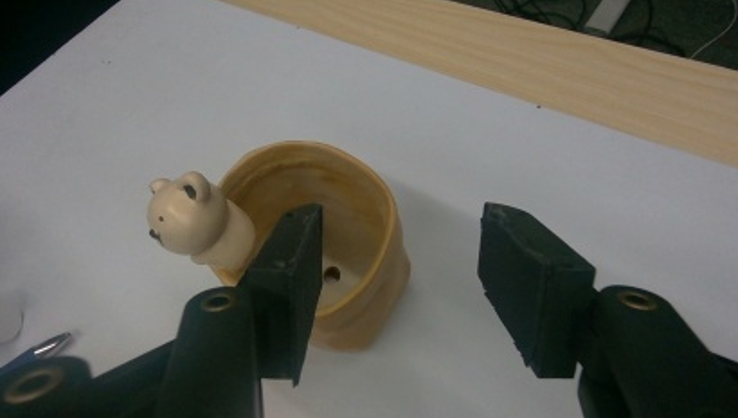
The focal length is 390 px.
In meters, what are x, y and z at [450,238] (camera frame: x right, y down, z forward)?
(0.043, 0.016, 0.208)

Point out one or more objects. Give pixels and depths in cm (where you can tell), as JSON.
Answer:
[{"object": "bear", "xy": [193, 218], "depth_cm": 12.0}, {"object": "cup", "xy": [364, 265]}]

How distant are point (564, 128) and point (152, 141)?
0.901 ft

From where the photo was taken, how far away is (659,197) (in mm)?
199

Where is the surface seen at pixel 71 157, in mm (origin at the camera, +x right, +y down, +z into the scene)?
(-220, -38, 285)

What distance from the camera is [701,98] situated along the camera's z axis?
243 mm

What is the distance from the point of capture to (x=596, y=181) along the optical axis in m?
0.209

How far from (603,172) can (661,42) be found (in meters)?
1.146

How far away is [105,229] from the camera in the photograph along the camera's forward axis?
0.816 ft

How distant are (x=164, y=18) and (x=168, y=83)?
88mm

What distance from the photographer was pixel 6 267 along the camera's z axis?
9.73 inches

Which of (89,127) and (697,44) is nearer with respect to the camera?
(89,127)

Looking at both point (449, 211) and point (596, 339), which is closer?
point (596, 339)

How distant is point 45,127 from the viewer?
12.00 inches

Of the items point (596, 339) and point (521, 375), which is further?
point (521, 375)

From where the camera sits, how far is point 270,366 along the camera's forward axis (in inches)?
2.93

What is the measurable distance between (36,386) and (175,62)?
0.319 meters

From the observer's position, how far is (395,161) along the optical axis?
237mm
